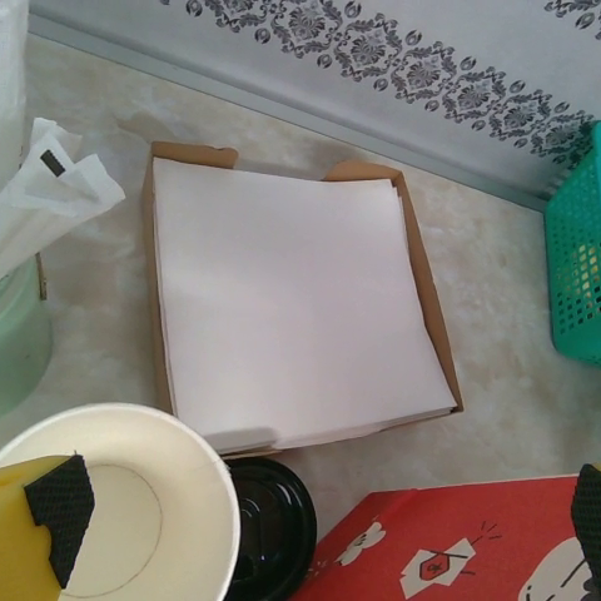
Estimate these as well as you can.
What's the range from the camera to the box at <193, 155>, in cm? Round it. Around 35 centimetres
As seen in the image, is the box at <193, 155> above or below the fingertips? Above
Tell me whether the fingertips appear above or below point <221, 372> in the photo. Below
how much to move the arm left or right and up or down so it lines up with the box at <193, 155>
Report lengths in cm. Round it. 10 centimetres to the left; 1 centimetre up
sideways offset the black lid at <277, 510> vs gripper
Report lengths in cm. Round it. 3 centimetres to the left
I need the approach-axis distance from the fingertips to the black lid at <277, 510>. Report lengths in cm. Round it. Around 15 centimetres
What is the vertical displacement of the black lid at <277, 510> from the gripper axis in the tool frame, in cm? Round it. 18 centimetres down
